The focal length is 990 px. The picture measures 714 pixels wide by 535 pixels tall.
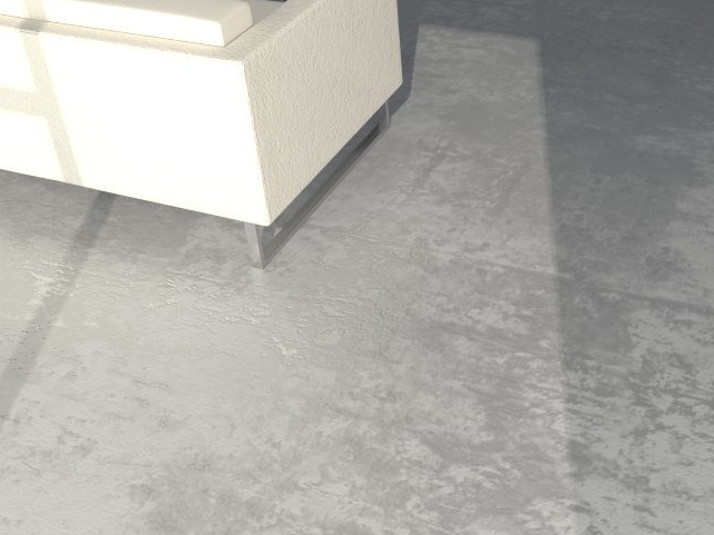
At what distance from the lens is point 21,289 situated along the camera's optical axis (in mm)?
2568

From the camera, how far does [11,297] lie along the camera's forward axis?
2548 mm

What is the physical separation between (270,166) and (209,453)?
2.26 feet

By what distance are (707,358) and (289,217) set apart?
46.2 inches

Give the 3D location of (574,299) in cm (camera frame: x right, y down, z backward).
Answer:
(52, 8, -233)

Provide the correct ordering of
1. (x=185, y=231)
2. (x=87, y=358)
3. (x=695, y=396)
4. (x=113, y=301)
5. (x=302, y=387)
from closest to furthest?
1. (x=695, y=396)
2. (x=302, y=387)
3. (x=87, y=358)
4. (x=113, y=301)
5. (x=185, y=231)

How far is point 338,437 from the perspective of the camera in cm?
206

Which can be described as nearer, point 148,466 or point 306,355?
point 148,466

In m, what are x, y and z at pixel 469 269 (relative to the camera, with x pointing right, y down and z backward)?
(0.28, 0.01, -2.46)

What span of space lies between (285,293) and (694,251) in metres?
1.03

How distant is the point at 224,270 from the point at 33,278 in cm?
49

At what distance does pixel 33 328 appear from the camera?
2.44 meters

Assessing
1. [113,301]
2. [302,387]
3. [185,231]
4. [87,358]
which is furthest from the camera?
[185,231]

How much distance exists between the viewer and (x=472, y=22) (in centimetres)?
365

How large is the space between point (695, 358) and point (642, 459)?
1.07ft

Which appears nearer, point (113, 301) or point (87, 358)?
point (87, 358)

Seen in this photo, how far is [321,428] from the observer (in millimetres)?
2083

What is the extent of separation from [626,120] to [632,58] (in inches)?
17.5

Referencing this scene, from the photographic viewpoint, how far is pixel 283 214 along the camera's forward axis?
2.73 meters

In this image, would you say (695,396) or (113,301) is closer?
(695,396)

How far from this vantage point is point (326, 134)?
2.58m

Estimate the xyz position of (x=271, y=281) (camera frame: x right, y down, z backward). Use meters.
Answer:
(-0.21, 0.03, -2.50)

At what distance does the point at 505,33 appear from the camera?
11.6 feet
